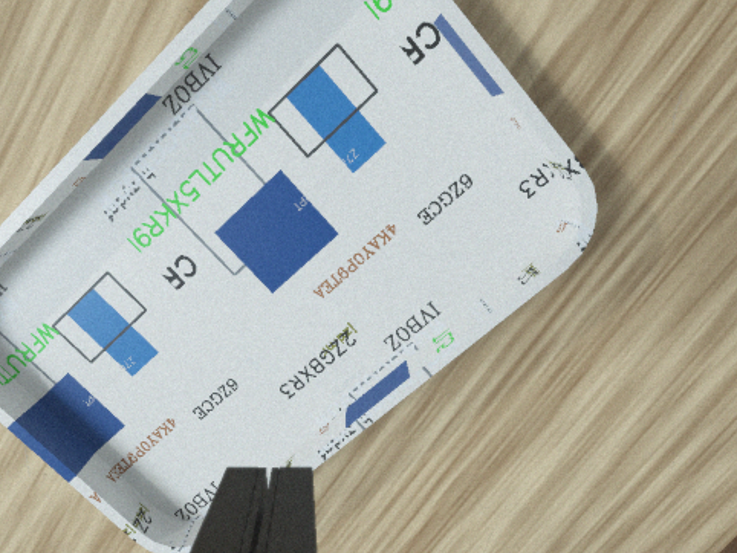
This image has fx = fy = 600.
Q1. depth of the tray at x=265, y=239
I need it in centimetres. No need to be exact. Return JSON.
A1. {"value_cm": 22}

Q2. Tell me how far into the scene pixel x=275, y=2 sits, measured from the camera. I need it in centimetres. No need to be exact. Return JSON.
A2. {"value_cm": 20}

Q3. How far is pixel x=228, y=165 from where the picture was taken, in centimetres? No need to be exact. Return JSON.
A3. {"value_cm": 21}

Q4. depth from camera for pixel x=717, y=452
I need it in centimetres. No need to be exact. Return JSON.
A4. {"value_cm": 25}

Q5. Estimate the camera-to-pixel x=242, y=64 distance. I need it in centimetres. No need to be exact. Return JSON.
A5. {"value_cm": 21}

